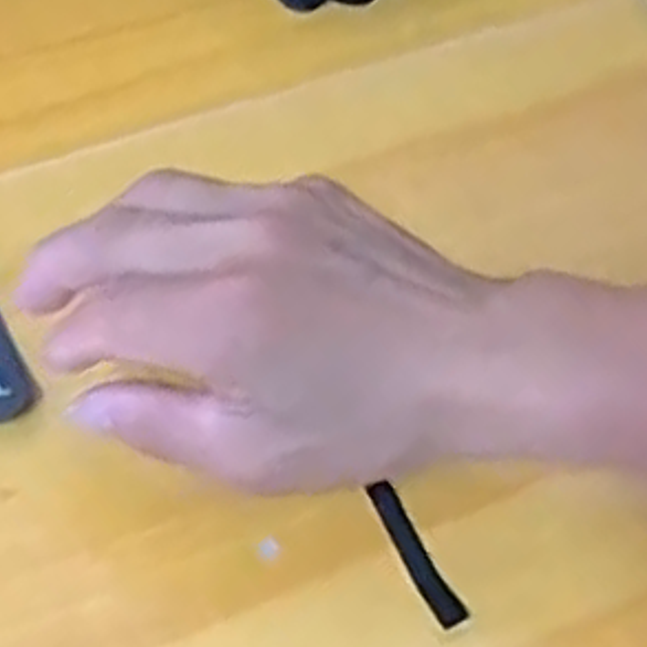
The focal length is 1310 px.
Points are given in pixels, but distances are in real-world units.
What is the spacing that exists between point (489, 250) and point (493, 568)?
134 mm

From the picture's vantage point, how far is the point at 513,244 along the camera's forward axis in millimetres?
504

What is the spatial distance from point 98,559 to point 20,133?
189 mm

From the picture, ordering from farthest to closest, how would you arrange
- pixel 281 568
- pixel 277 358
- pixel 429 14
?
pixel 429 14, pixel 281 568, pixel 277 358

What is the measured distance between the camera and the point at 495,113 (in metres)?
0.53

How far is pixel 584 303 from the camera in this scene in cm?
38.2

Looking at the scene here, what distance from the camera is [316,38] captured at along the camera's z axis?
1.851 ft

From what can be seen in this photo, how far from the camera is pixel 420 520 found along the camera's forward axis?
0.43m

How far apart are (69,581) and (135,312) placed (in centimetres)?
10.2

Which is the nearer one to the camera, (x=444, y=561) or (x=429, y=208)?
(x=444, y=561)

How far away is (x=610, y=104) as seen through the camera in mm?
548

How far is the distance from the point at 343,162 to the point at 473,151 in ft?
0.17

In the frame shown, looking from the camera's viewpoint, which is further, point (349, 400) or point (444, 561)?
point (444, 561)

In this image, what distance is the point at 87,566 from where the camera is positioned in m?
0.42

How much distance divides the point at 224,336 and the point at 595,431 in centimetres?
10.7

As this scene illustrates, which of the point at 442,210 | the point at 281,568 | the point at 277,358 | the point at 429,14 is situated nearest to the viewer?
the point at 277,358

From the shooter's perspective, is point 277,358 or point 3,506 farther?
point 3,506

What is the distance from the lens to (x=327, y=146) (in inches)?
20.47

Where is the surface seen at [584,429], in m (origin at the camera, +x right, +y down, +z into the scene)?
(0.073, 0.030, 0.365)

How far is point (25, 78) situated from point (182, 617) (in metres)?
0.25

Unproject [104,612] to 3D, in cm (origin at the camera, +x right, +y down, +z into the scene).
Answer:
(-6.7, 8.8, 41.0)

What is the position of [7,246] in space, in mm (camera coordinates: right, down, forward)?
(-116, -29, 489)

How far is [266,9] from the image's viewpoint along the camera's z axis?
0.57 meters
